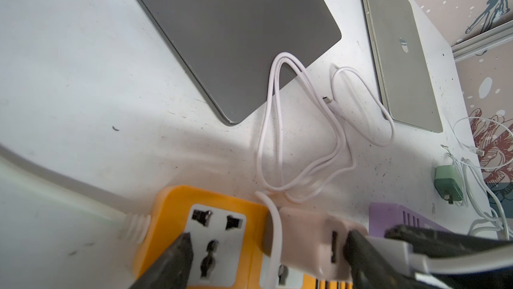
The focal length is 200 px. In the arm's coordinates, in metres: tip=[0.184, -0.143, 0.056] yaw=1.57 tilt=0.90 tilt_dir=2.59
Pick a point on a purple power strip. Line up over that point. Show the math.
Purple power strip: at (387, 214)
Where the gripper would land: (265, 241)
Offset right in the picture ≈ 0.181 m
Offset up in the picture ≈ -0.006 m (as if seen from straight overhead; perspective puts the point's pixel above the landing spot)
Picture right, in the arm's axes = (cos(yaw), sin(yaw)) = (cos(1.57), sin(1.57)) = (0.001, 1.000)
Picture up, in the arm's axes = (-sin(yaw), cos(yaw)) = (-1.000, 0.001)
Move = offset right × picture right + offset up × picture up = 0.181 × (0.001, 1.000) + (-0.006) × (-1.000, 0.001) = (0.006, 0.181) m
Target = tip + move = (0.184, -0.143) + (0.006, 0.181) = (0.190, 0.038) m
Distance to move = √(0.006² + 0.181²) = 0.181 m
Lined up before moving (within 0.02 m)? 0.181 ≥ 0.02, so no
